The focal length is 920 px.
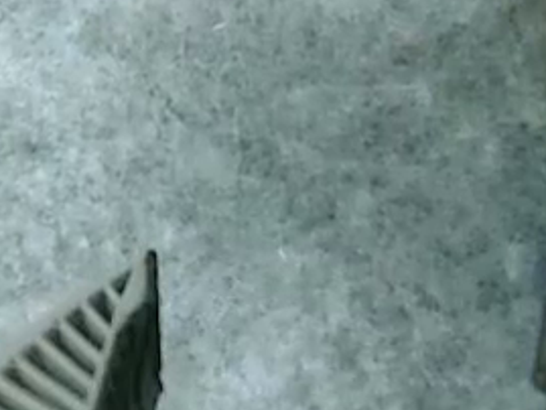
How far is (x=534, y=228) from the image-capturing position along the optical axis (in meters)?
0.149

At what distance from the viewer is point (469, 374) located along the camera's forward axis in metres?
0.153

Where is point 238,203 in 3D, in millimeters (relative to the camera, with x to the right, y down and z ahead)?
(-6, 0, 150)

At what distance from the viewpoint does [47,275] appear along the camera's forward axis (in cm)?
15.3

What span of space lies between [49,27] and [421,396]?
8.5 cm

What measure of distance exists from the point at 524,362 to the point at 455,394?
0.012 m

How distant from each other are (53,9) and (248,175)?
4.2 centimetres

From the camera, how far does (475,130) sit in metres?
0.146

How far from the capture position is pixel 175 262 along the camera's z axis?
15.1 cm

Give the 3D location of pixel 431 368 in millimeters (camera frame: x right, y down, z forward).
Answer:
(25, 26, 152)

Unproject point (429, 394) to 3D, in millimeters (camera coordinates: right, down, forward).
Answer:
(25, 30, 153)

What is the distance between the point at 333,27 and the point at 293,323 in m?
0.048

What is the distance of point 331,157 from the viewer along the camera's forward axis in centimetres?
14.8

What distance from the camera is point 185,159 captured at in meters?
0.149

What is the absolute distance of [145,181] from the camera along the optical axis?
0.150 meters

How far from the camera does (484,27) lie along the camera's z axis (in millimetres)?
143

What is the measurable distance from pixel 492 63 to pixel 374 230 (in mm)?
32

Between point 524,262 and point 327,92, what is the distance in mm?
41
